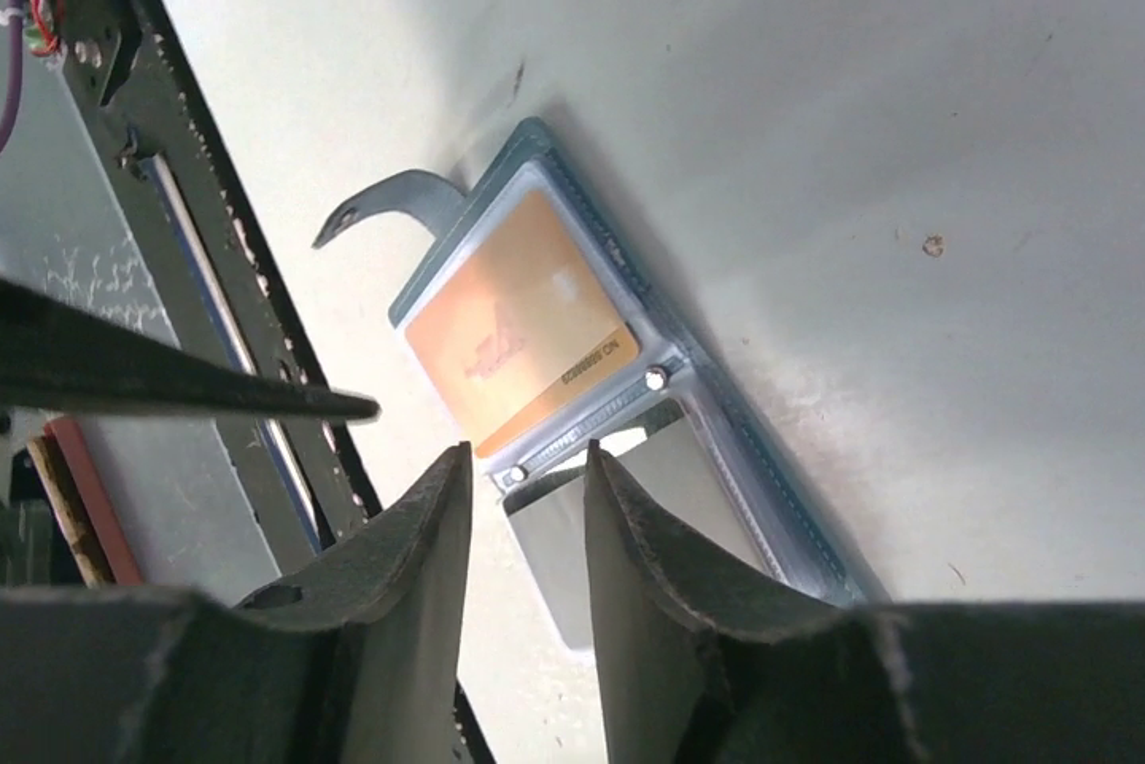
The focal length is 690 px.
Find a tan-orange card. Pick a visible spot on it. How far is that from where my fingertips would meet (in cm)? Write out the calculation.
Where the fingertips would meet: pixel (526, 460), depth ≈ 14.9 cm
Tan-orange card: pixel (520, 338), depth ≈ 20.8 cm
Ahead = object depth − fingertip depth = 20.8 − 14.9 = 5.9 cm
Right of the fingertips ≈ -0.2 cm
Down from the fingertips ≈ -3.0 cm
Distance = √(ahead² + right² + down²) = √(5.9² + (-0.2)² + (-3.0)²) = 6.6 cm
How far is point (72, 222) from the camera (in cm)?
47.3
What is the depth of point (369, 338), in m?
0.281
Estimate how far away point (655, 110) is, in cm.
16.8
